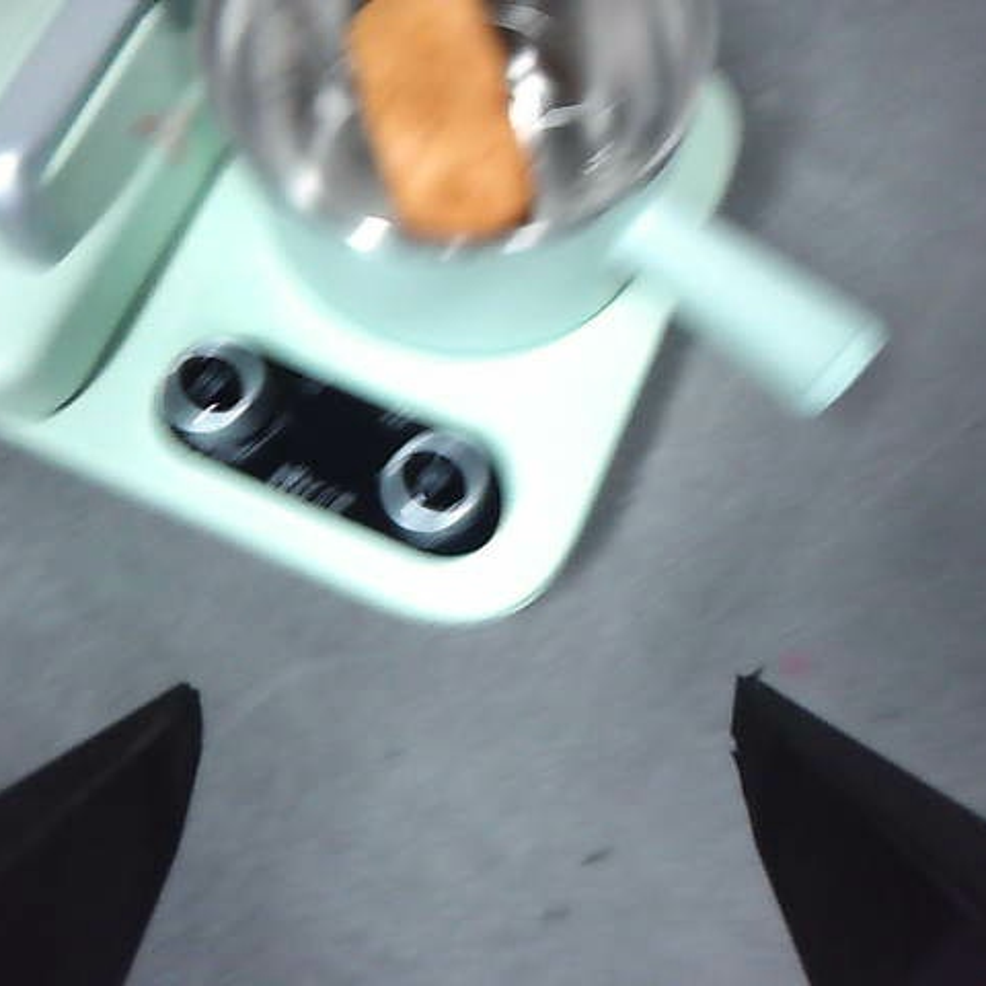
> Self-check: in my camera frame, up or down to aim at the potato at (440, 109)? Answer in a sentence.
As shown by the wrist cam, the gripper reaches the potato at (440, 109) in aim by moving up.
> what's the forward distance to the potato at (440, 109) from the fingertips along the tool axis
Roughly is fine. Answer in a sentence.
The potato at (440, 109) lies ahead of the gripper tips, along the gripper axis, by 0.20 metres.
